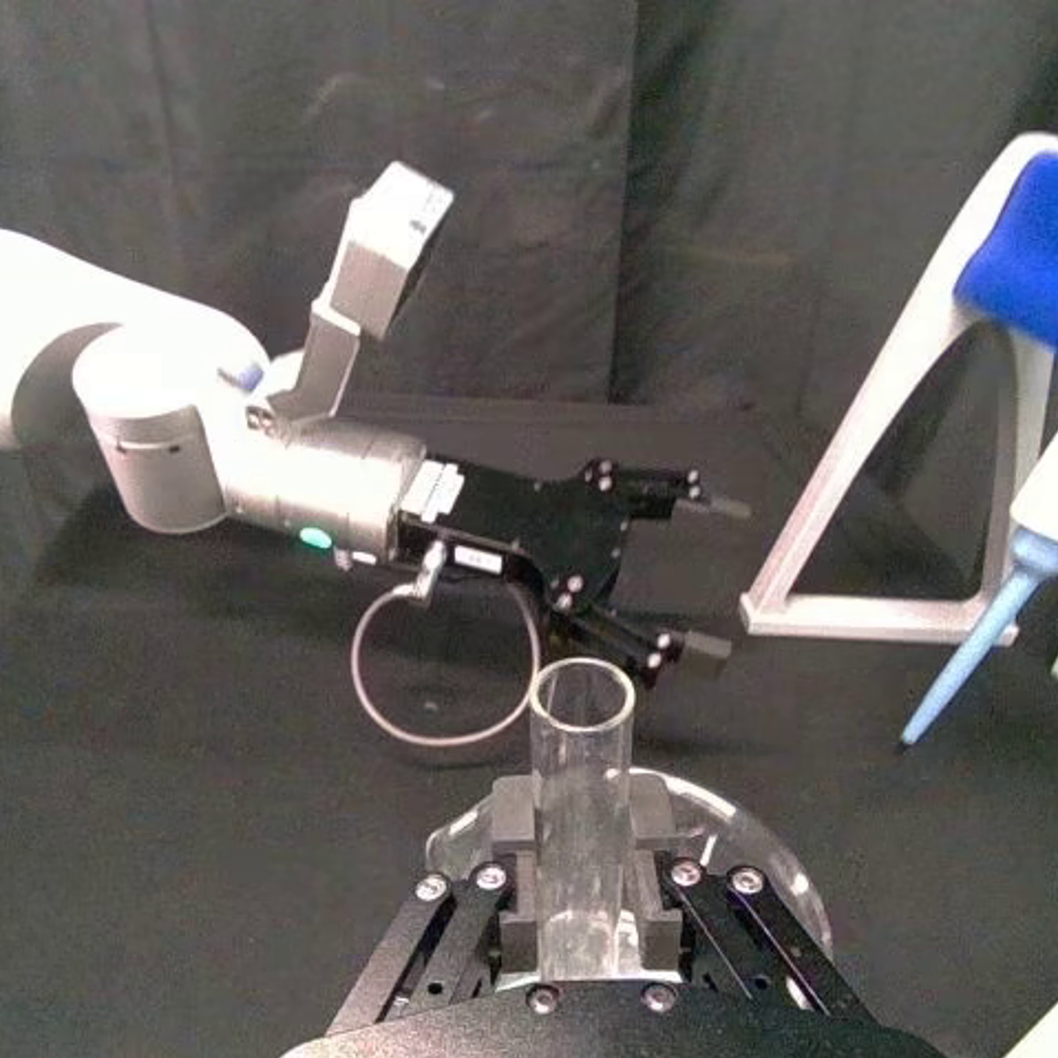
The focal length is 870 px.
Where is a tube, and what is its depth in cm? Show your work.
Location: (582, 705)
Opposite edges: (535, 819), (628, 819)
Span in the image = 628 − 535 = 93 px
Physical span ≈ 1.5 cm
Distance = focal length × physical span ÷ span in the image = 870 × 1.5 ÷ 93 = 14.0 cm
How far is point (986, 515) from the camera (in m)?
0.876
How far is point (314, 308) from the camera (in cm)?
30.0
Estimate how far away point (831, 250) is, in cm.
75.4
